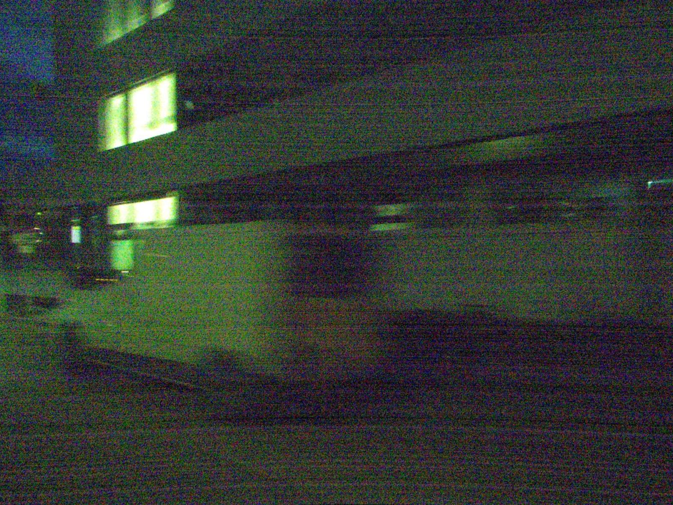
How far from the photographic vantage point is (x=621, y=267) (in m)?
6.84

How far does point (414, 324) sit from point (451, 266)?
1970 millimetres

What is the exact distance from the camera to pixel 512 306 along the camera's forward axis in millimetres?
7860

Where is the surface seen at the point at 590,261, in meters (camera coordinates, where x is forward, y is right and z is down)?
(7.11, 4.48, 0.16)

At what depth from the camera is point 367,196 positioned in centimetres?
976

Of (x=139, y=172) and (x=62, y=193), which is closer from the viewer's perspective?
(x=139, y=172)

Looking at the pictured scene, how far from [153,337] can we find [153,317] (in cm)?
21

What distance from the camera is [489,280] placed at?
814cm

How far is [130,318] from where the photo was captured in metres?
4.93

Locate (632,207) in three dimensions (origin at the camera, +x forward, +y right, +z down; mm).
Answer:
(6824, 5029, -737)

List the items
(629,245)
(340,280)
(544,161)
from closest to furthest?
(340,280) < (629,245) < (544,161)

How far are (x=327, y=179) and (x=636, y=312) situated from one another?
640cm

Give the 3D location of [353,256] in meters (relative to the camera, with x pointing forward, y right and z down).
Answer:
(5.11, 0.21, 0.04)

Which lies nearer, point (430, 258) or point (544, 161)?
point (544, 161)

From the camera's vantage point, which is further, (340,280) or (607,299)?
(607,299)

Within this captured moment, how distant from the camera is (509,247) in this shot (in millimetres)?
7883

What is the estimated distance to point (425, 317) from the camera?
738 centimetres

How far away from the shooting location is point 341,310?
4237 mm

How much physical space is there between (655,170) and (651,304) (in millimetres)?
2005

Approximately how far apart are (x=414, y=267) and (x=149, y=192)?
893 centimetres

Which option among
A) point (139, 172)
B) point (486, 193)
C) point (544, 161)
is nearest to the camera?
point (544, 161)

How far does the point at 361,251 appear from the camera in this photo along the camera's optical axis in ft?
16.2

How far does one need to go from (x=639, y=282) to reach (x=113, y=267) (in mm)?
7633
